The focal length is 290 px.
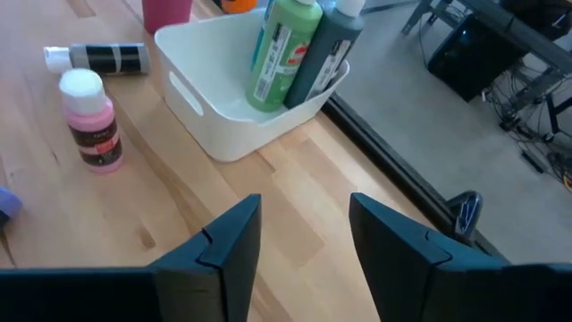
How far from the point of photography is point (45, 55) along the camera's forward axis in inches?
11.64

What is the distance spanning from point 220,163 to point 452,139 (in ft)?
6.74

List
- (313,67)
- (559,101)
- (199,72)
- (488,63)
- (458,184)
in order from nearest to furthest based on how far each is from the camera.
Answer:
(313,67), (199,72), (458,184), (488,63), (559,101)

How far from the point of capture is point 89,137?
22.8 centimetres

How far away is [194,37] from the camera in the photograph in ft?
1.06

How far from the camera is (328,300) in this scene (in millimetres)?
270

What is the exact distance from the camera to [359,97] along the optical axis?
6.329ft

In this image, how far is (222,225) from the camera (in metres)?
0.08

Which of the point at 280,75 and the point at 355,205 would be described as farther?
the point at 280,75

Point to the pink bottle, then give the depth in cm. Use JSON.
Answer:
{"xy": [92, 121], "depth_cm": 21.8}

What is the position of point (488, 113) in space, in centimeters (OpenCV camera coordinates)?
(163.9, -36.2, 231.2)

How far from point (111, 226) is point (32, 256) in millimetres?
54

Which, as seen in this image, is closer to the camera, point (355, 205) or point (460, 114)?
point (355, 205)

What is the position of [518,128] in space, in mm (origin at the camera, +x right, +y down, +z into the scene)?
(1850, -236, 2268)

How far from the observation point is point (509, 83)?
2.38 m

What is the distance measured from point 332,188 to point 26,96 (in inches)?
13.31

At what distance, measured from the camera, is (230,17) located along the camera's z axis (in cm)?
34.0

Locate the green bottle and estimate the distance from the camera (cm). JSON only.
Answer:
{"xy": [284, 55], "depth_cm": 30.9}

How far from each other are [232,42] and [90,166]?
22.0cm
